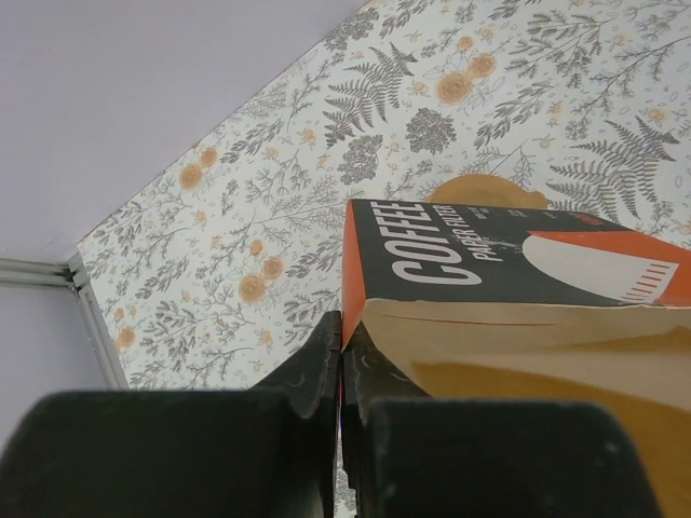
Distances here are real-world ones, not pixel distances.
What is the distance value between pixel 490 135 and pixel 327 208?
214 mm

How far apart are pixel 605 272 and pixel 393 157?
15.83 inches

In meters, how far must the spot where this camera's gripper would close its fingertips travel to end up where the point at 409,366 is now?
0.042

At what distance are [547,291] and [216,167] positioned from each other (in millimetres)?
565

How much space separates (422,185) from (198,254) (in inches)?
12.91

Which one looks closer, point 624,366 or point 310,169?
point 624,366

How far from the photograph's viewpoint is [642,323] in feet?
0.383

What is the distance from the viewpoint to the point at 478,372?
115 mm

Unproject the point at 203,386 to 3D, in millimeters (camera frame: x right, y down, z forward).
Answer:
(-194, 168, 568)

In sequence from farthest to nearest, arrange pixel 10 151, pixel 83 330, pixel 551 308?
pixel 83 330 → pixel 10 151 → pixel 551 308

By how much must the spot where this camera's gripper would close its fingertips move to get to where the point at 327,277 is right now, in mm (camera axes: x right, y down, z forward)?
(-22, -1, 380)

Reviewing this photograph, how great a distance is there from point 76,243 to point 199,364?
31.4 cm

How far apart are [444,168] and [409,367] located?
1.384 ft

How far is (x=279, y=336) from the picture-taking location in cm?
54.0

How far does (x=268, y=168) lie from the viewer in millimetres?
579

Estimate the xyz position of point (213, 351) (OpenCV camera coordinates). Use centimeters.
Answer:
(-18.2, 12.0, 57.0)

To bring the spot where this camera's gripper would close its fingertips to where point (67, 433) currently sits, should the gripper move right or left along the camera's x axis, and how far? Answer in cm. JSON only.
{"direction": "left", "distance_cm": 1.9}

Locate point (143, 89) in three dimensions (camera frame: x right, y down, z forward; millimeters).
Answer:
(-247, -210, 504)

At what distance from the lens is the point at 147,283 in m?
0.624

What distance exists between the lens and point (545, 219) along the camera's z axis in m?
0.209

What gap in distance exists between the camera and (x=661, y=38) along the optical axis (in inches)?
17.30

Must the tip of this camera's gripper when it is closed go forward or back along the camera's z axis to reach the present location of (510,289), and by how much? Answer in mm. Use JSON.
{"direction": "back", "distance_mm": 25}

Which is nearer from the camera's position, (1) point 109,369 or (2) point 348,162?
(2) point 348,162

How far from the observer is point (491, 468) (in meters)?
0.030

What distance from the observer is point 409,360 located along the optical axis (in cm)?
11.3

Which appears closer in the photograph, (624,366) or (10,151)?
(624,366)

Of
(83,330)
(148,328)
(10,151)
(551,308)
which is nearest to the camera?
(551,308)
